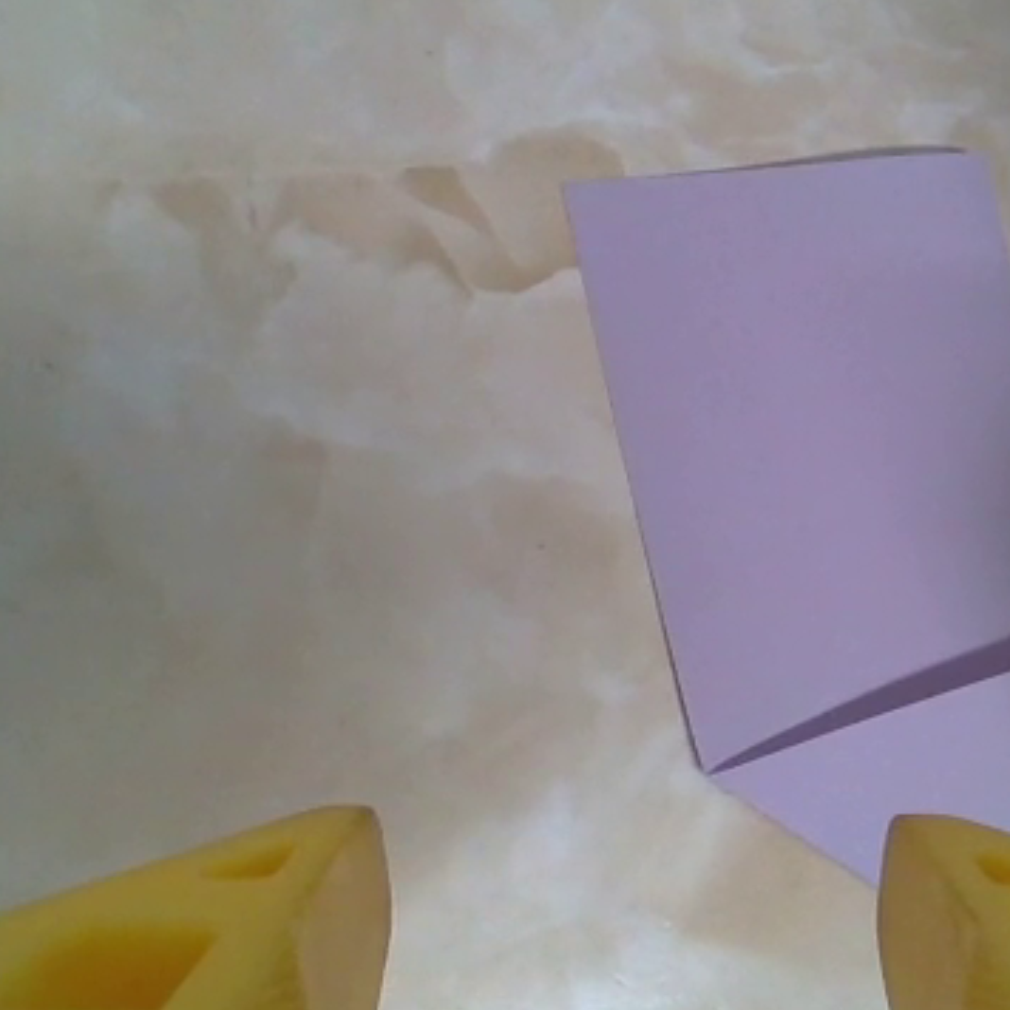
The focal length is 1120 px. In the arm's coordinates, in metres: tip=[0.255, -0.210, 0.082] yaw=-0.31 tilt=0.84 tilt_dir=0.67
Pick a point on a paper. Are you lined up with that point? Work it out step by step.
Paper: at (844, 466)
Spot straight below the gripper: (361, 802)
Error right in the picture ≈ 0.086 m
Error up in the picture ≈ 0.056 m
Picture right, in the arm's axes = (cos(yaw), sin(yaw)) = (cos(-0.31), sin(-0.31)) = (0.952, -0.305)
Picture up, in the arm's axes = (-sin(yaw), cos(yaw)) = (0.305, 0.952)
Move = error right × picture right + error up × picture up = 0.086 × (0.952, -0.305) + 0.056 × (0.305, 0.952) = (0.099, 0.027) m
Target = tip + move = (0.255, -0.210) + (0.099, 0.027) = (0.354, -0.183) m
Length of the move = √(0.099² + 0.027²) = 0.103 m
Lined up (within 0.02 m)? 0.103 ≥ 0.02, so no
